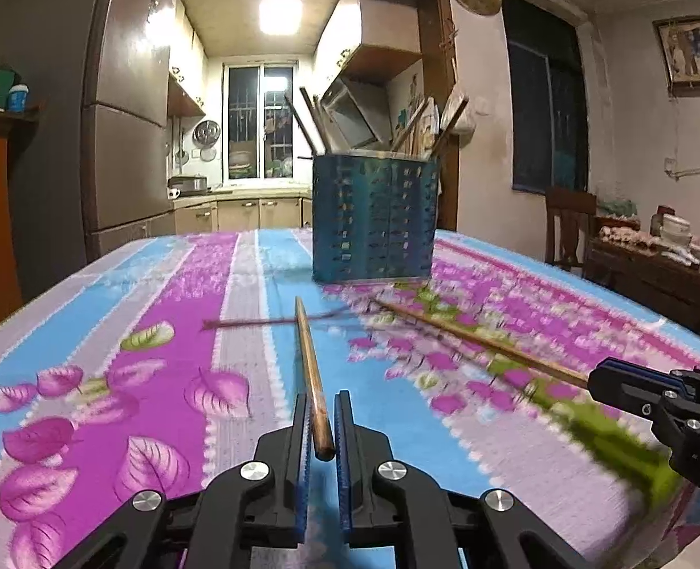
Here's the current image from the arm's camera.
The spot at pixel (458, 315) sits 30.4 centimetres from the camera.
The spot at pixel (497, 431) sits 15.2 centimetres from the camera.
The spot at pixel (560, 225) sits 180.7 centimetres from the camera.
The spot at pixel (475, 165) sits 160.8 centimetres from the camera.
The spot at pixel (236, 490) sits 6.4 centimetres from the camera.
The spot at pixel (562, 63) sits 168.9 centimetres from the camera.
